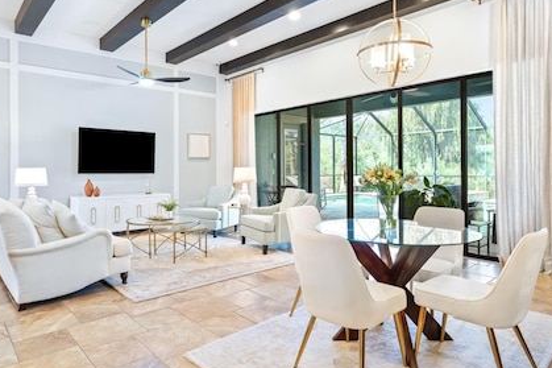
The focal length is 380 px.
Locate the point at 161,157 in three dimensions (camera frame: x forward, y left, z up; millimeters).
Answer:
(6976, 2154, 500)

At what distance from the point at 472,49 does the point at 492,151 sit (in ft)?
4.03

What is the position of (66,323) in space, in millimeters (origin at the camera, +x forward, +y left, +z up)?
(2827, 1588, -1052)

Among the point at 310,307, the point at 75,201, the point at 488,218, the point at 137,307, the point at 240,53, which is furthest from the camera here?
the point at 240,53

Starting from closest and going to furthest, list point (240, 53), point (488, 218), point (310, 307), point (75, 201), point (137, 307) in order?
point (310, 307) < point (137, 307) < point (488, 218) < point (75, 201) < point (240, 53)

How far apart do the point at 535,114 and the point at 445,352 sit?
114 inches

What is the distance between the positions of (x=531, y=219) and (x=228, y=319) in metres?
3.34

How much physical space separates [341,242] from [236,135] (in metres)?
6.02

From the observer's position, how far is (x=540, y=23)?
13.2ft

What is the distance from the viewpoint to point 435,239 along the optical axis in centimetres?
245

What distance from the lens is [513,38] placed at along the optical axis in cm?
420

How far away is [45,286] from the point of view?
3.14 metres

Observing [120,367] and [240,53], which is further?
[240,53]

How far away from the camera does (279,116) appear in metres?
7.08

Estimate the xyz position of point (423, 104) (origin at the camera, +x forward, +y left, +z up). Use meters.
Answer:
(5.21, -1.97, 1.07)

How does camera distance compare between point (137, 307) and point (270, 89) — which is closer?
point (137, 307)

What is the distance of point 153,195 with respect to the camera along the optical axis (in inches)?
254

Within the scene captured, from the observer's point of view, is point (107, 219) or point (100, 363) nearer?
point (100, 363)

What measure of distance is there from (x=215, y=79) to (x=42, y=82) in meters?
3.22

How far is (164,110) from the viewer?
6972 mm

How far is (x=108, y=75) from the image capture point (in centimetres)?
626

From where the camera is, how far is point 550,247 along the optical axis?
4089 mm

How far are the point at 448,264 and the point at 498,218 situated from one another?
1732mm
